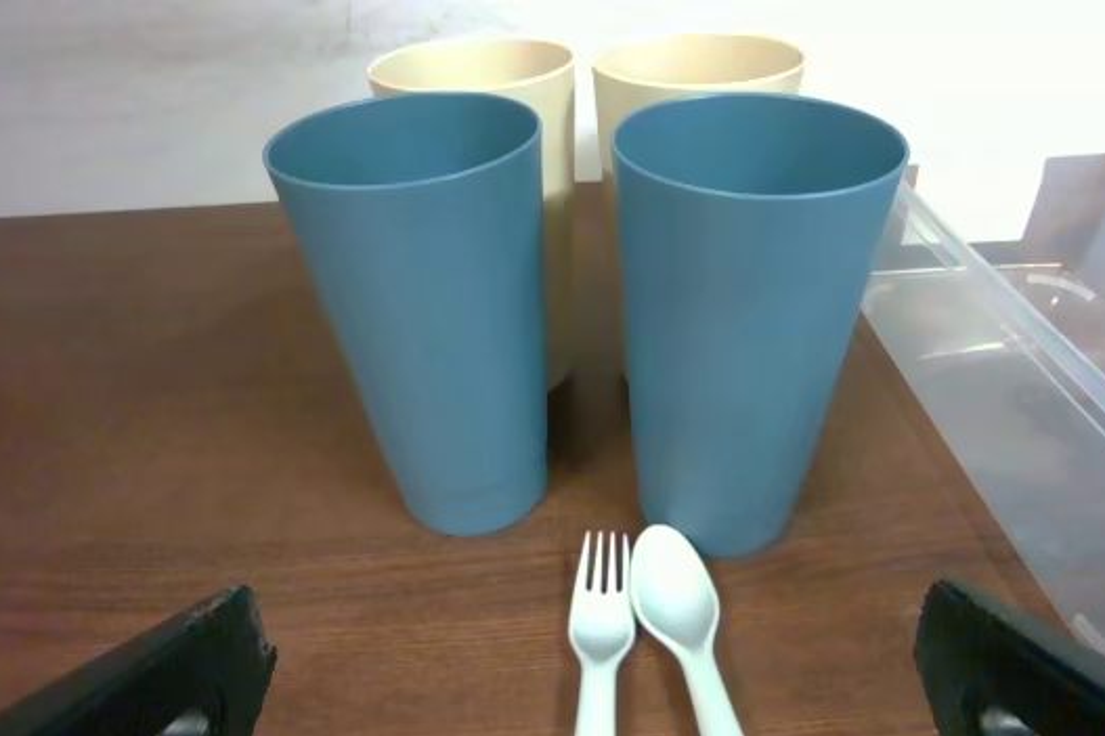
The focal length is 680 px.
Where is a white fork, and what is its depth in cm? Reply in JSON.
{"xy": [600, 607], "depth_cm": 26.7}
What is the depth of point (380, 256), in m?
0.206
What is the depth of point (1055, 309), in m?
0.422
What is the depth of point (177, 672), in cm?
7.5
